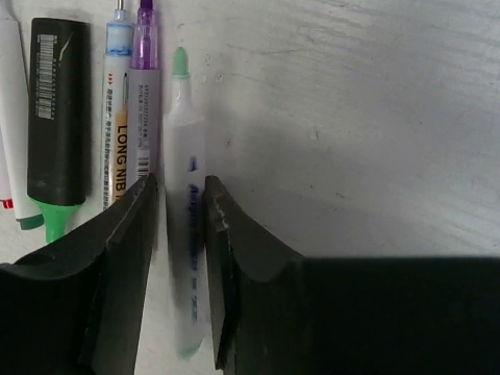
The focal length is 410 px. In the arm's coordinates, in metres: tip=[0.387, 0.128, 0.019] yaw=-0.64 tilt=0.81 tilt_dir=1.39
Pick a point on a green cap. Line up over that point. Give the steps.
Green cap: at (179, 66)
Spot straight below the gripper: (179, 185)
Offset right in the picture ≈ -0.001 m
Offset up in the picture ≈ 0.043 m
Picture right, in the arm's axes = (cos(yaw), sin(yaw)) = (cos(-0.64), sin(-0.64)) = (0.802, -0.597)
Picture up, in the arm's axes = (-sin(yaw), cos(yaw)) = (0.597, 0.802)
Move = offset right * picture right + offset up * picture up = -0.001 * (0.802, -0.597) + 0.043 * (0.597, 0.802) = (0.025, 0.035) m
New position = tip + move = (0.387, 0.128) + (0.025, 0.035) = (0.412, 0.163) m
Distance to move = sqrt(0.025^2 + 0.035^2) = 0.043 m
Already lined up (within 0.02 m)? 0.043 >= 0.02, so no
